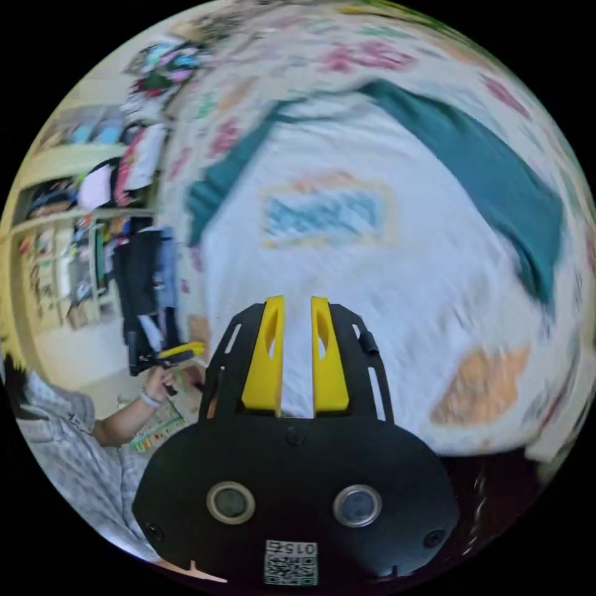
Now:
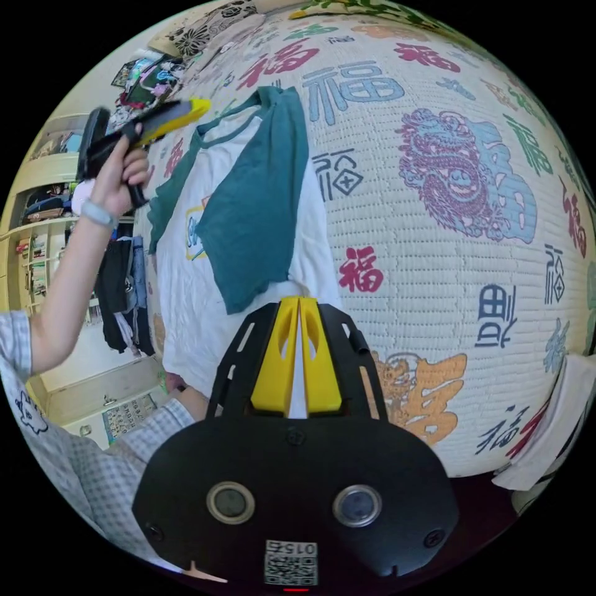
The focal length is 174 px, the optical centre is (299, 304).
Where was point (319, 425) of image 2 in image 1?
on the gripper
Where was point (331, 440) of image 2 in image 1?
on the gripper
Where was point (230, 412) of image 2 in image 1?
on the gripper
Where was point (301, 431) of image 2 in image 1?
on the gripper
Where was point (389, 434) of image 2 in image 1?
on the gripper
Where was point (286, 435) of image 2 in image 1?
on the gripper
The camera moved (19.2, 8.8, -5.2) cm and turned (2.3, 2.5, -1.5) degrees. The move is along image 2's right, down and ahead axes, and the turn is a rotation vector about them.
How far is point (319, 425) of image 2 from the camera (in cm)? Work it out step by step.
Match in image 1: it moves with the camera, so can't triangulate
Depth ≈ 4.7 cm
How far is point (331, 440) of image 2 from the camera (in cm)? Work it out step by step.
Match in image 1: it moves with the camera, so can't triangulate
Depth ≈ 4.3 cm
